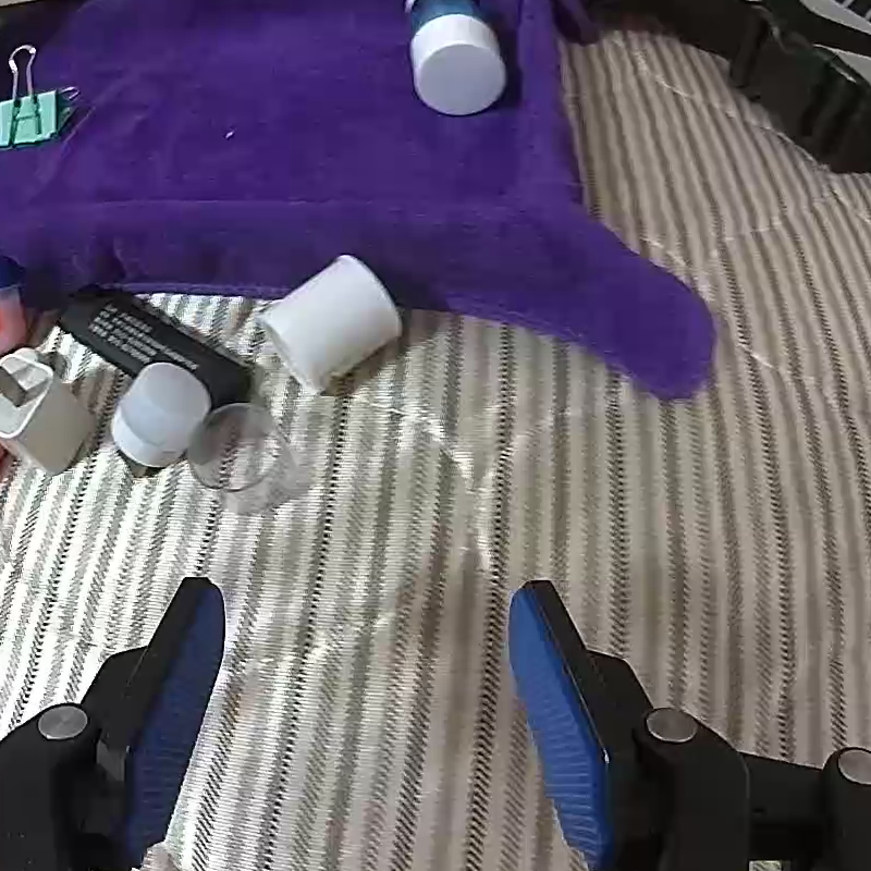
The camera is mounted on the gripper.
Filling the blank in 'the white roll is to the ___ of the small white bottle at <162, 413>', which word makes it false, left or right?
left
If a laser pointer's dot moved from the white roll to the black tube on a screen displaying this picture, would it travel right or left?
left
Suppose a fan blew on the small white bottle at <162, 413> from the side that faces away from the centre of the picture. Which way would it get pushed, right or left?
right
